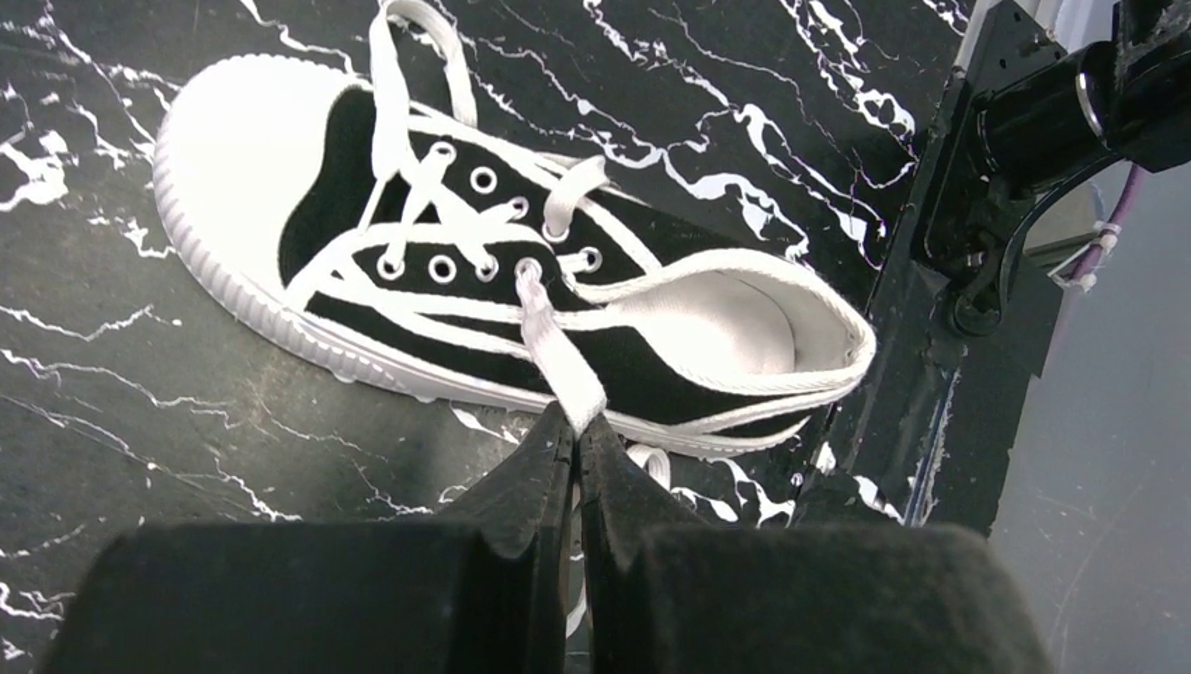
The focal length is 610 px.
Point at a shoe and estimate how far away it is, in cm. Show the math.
Location: (436, 256)
Edges: (203, 72), (749, 450)
Apparent size = √((749 − 203)² + (450 − 72)²) = 664 px
Real size ≈ 21.6 cm
Distance from the camera = focal length × real size / apparent size = 610 × 21.6 / 664 = 19.8 cm
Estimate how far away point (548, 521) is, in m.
0.08
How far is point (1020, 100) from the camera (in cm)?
32.6
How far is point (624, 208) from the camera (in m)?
0.20
